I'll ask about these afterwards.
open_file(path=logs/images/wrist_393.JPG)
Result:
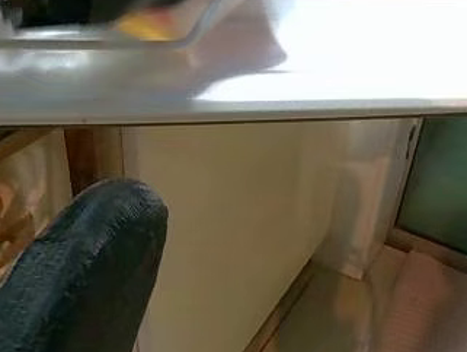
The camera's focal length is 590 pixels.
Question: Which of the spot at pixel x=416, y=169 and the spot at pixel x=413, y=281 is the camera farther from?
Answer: the spot at pixel x=416, y=169

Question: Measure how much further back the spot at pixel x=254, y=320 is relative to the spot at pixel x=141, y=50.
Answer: 24.1in

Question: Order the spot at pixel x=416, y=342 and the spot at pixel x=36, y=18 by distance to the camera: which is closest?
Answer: the spot at pixel x=36, y=18

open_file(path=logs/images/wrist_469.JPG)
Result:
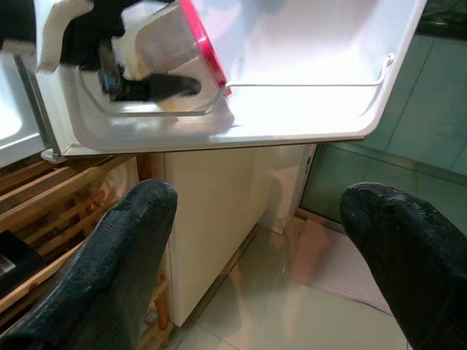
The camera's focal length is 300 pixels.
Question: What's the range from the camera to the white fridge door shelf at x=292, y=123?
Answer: 11.5in

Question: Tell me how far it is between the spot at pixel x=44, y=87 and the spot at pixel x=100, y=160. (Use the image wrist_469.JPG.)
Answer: 4.8in

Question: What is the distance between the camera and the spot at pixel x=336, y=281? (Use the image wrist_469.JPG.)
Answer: 35.6in

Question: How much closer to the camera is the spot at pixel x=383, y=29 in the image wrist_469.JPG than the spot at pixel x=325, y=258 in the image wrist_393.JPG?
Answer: 31.4in

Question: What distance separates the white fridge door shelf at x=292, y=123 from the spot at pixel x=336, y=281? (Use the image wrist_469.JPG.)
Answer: 30.1in

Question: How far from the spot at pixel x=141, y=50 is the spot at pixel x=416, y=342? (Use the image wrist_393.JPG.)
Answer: 31.8in

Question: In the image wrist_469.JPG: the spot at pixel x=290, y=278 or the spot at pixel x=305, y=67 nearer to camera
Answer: the spot at pixel x=305, y=67

